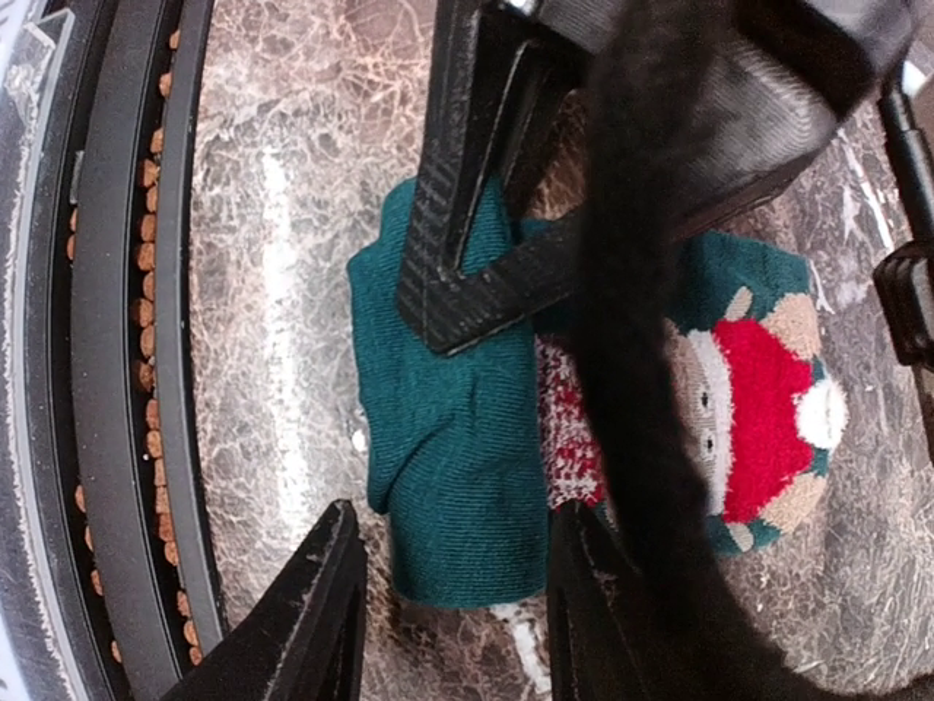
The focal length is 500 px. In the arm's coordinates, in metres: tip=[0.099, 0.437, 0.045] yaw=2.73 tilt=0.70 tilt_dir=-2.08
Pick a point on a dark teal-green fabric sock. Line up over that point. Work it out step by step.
Dark teal-green fabric sock: at (456, 481)
Going straight down, the gripper lands at: (455, 517)
Error right in the image ≈ 0.000 m
Error up in the image ≈ 0.007 m
Image right, in the arm's axes = (cos(yaw), sin(yaw)) = (cos(2.73), sin(2.73)) = (-0.916, 0.400)
Image up, in the arm's axes = (-sin(yaw), cos(yaw)) = (-0.400, -0.916)
Move = error right * image right + error up * image up = 0.000 * (-0.916, 0.400) + 0.007 * (-0.400, -0.916) = (-0.003, -0.006) m
Target = tip + move = (0.099, 0.437) + (-0.003, -0.006) = (0.096, 0.431) m
Distance to move = sqrt((-0.003)^2 + (-0.006)^2) = 0.007 m
Lined up to begin with (within 0.02 m)? 0.007 < 0.02, so yes
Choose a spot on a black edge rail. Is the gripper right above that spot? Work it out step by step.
Black edge rail: at (172, 343)
Going straight down, the gripper lands at: (455, 517)
Error right in the image ≈ -0.071 m
Error up in the image ≈ 0.035 m
Image right, in the arm's axes = (cos(yaw), sin(yaw)) = (cos(2.73), sin(2.73)) = (-0.916, 0.400)
Image up, in the arm's axes = (-sin(yaw), cos(yaw)) = (-0.400, -0.916)
Move = error right * image right + error up * image up = -0.071 * (-0.916, 0.400) + 0.035 * (-0.400, -0.916) = (0.051, -0.060) m
Target = tip + move = (0.099, 0.437) + (0.051, -0.060) = (0.150, 0.377) m
Distance to move = sqrt(0.051^2 + (-0.060)^2) = 0.079 m
Lined up (within 0.02 m)? 0.079 >= 0.02, so no
